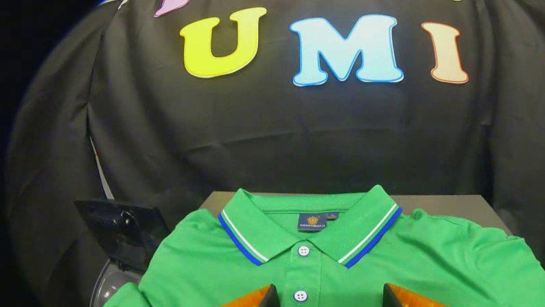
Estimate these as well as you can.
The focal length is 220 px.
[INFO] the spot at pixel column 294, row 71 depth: 0.70 m
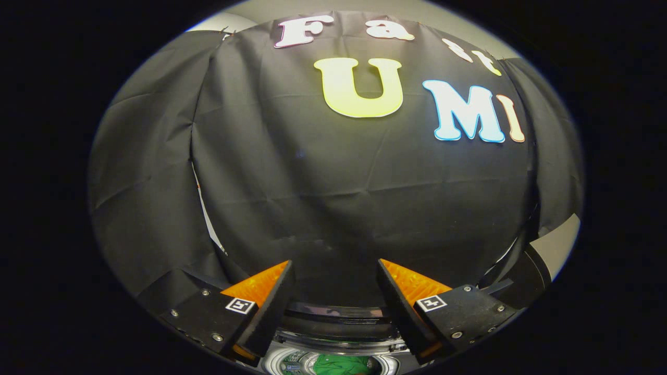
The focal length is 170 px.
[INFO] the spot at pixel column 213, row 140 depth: 0.42 m
